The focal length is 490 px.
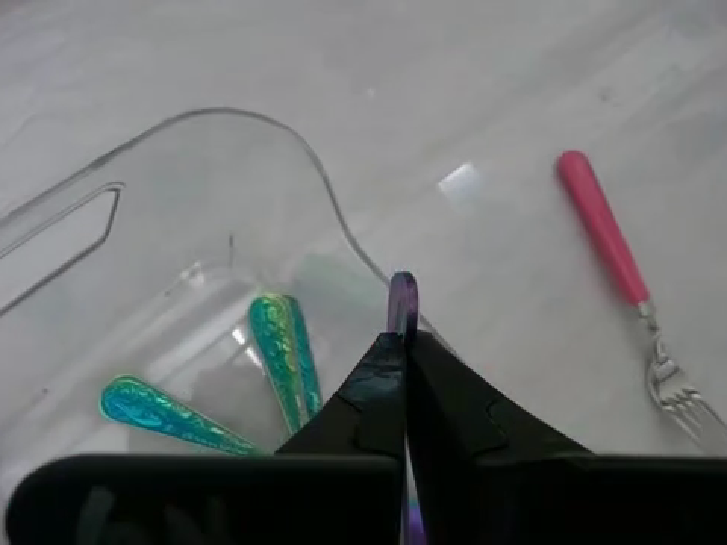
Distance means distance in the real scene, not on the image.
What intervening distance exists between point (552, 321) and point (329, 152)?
5.97 inches

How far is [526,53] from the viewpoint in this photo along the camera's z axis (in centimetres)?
31.0

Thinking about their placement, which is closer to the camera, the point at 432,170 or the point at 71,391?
the point at 71,391

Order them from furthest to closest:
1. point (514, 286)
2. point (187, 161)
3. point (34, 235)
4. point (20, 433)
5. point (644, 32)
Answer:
point (644, 32) > point (514, 286) > point (187, 161) > point (34, 235) > point (20, 433)

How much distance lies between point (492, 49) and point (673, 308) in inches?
7.51

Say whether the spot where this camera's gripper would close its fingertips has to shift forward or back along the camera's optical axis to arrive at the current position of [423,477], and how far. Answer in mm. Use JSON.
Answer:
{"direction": "back", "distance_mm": 26}

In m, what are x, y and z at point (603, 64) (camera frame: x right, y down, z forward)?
(0.158, -0.137, 0.325)

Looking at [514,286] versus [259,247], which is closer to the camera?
[259,247]

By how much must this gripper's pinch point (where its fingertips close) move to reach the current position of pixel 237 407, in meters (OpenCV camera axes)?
(-0.063, 0.039, 0.104)

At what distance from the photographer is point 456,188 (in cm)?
27.4

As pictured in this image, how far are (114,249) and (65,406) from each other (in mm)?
70

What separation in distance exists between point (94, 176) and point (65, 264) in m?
0.043

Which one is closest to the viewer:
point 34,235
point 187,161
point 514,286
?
point 34,235

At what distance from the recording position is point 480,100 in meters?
0.292

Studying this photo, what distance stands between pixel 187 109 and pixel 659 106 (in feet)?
0.983

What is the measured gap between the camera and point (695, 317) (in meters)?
0.298

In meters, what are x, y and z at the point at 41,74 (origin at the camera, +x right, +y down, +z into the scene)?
(-0.154, -0.094, 0.229)

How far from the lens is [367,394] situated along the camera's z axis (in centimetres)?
7.5

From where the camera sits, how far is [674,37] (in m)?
0.349

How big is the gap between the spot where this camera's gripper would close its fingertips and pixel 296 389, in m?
0.118

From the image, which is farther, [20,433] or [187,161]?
[187,161]

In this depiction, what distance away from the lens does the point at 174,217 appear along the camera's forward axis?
0.230m

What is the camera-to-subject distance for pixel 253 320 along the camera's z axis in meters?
0.222

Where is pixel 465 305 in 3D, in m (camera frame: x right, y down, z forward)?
(0.054, 0.017, 0.260)

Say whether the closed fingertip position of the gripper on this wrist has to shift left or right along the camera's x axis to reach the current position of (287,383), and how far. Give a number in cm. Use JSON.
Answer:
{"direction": "left", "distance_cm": 4.1}

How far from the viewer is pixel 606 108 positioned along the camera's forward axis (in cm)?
31.7

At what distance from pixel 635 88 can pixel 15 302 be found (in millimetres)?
376
